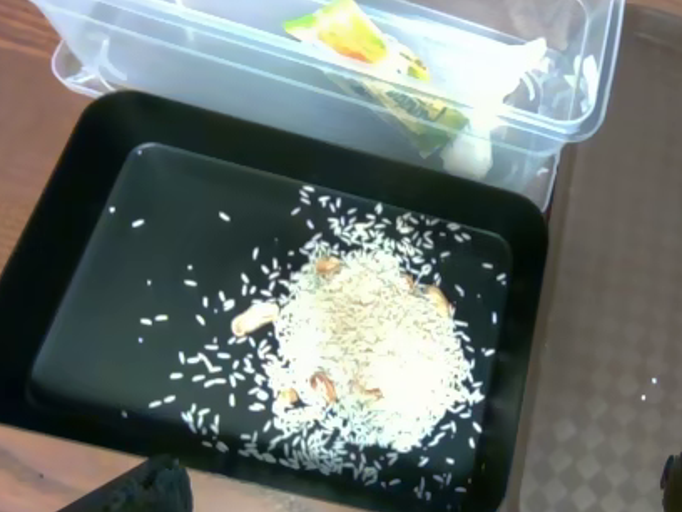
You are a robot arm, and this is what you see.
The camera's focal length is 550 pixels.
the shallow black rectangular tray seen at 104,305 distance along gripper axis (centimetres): 20.0
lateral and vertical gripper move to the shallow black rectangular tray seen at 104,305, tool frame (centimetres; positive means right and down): [-18.1, 7.1]
